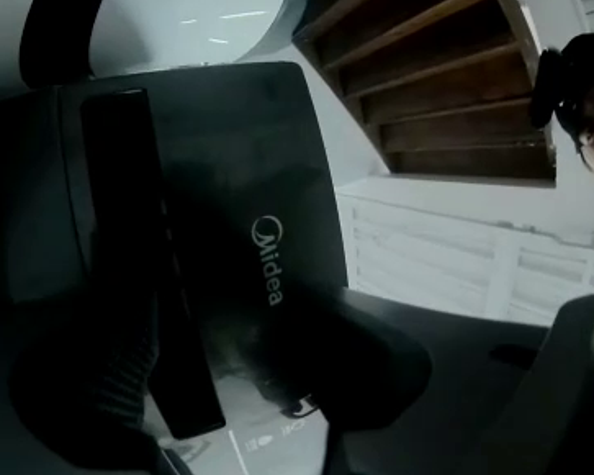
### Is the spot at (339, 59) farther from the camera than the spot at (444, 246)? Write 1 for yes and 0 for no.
0

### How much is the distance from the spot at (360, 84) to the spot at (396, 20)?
Straight line: 0.61 m.

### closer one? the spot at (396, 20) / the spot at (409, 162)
The spot at (396, 20) is in front.

